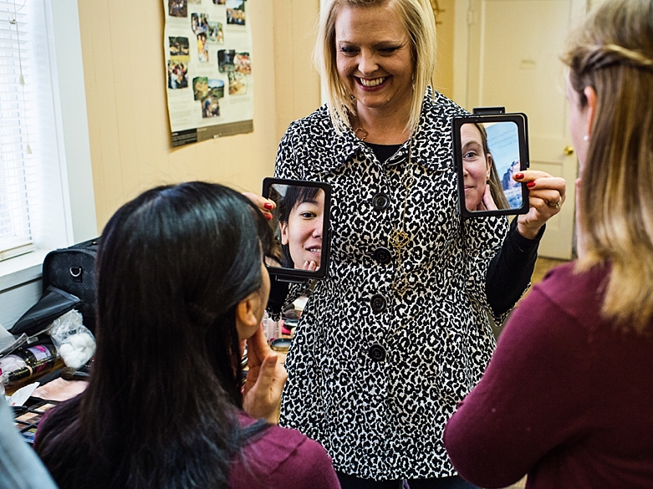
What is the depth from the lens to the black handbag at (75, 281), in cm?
184.7
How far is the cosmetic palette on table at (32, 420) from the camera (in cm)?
150.8
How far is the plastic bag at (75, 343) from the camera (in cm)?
178.4
